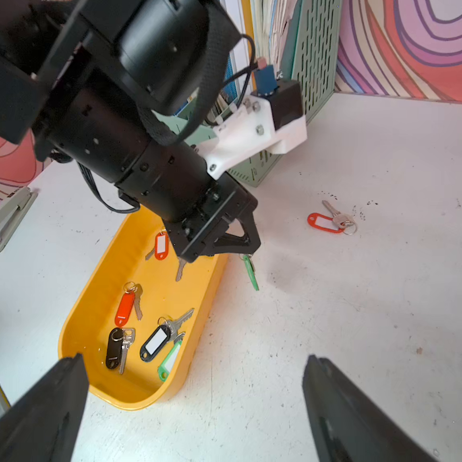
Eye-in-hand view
Query: Would rotating the camera to the right push the red-tagged silver key near [330, 221] further from the centre of view?
Result: no
Query: Which way, right or left, would the red-tagged silver key near [330, 221] travel in the picture if someone kicked it straight at the green oval plastic tag near [251, 270]?
Result: left
Query: To get the shallow yellow plastic storage box near [135, 399] out of the picture by the shortest sideways route, do I slide it left or right?
Result: left
